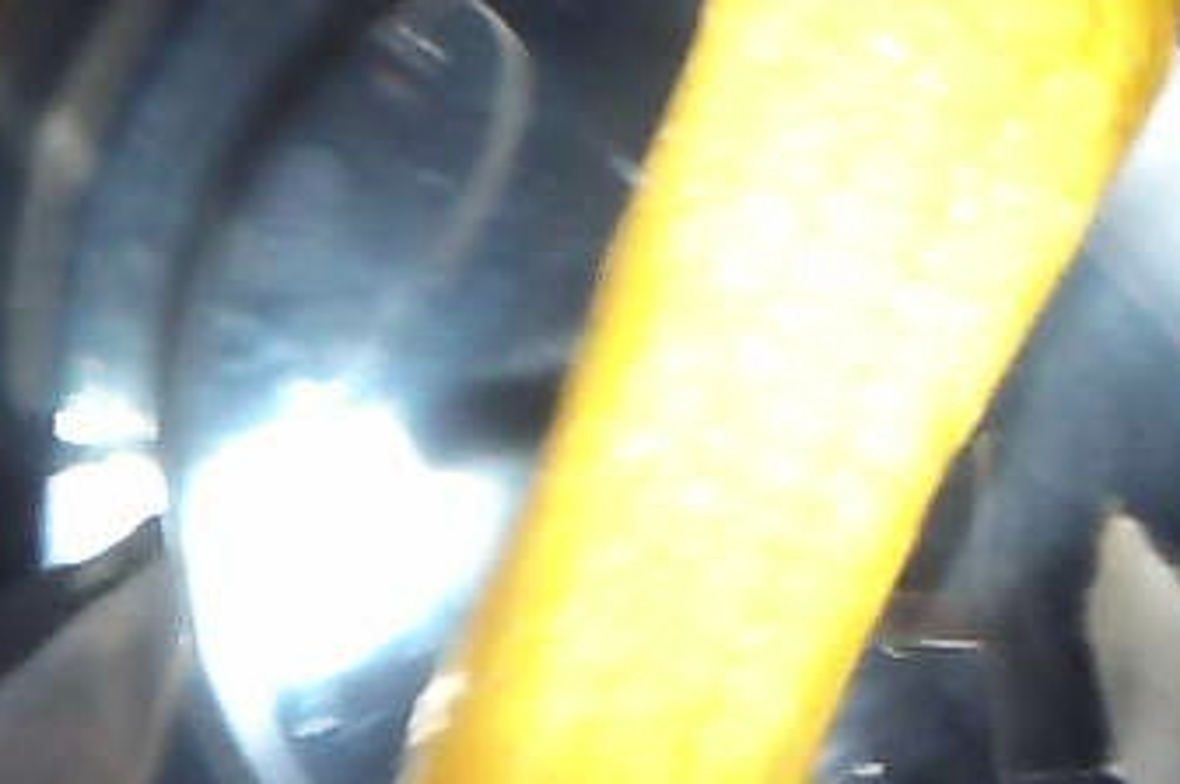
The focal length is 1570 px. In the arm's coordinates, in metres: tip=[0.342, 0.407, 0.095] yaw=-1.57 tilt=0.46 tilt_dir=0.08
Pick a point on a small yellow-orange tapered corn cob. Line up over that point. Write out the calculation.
Small yellow-orange tapered corn cob: at (807, 428)
Where the gripper would land: (639, 552)
Offset right in the picture ≈ 0.014 m
Offset up in the picture ≈ 0.010 m
Picture right, in the arm's axes = (cos(yaw), sin(yaw)) = (cos(-1.57), sin(-1.57)) = (0.001, -1.000)
Picture up, in the arm's axes = (-sin(yaw), cos(yaw)) = (1.000, 0.001)
Move = offset right · picture right + offset up · picture up = 0.014 · (0.001, -1.000) + 0.010 · (1.000, 0.001) = (0.010, -0.014) m
New position = tip + move = (0.342, 0.407) + (0.010, -0.014) = (0.352, 0.393) m
Length of the move = √(0.010² + (-0.014)²) = 0.017 m
Lined up before the move (within 0.02 m)? 0.017 < 0.02, so yes
